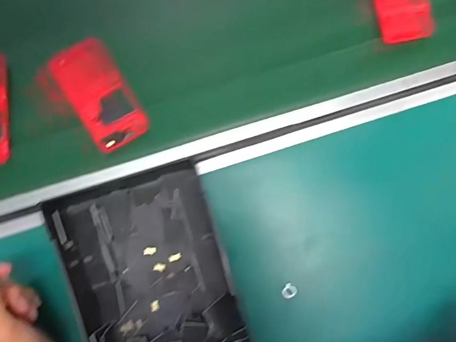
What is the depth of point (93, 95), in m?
0.394
